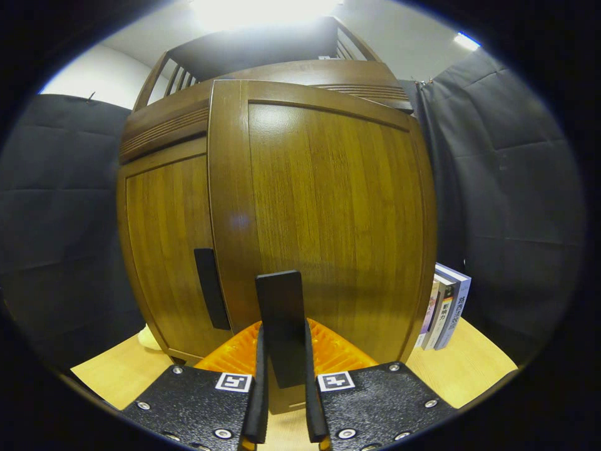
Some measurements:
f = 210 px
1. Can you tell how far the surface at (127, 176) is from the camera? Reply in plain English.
The camera depth at the surface at (127, 176) is 272 millimetres.
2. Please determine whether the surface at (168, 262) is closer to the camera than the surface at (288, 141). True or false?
False.
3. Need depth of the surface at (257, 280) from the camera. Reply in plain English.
The surface at (257, 280) has a depth from the camera of 127 millimetres.
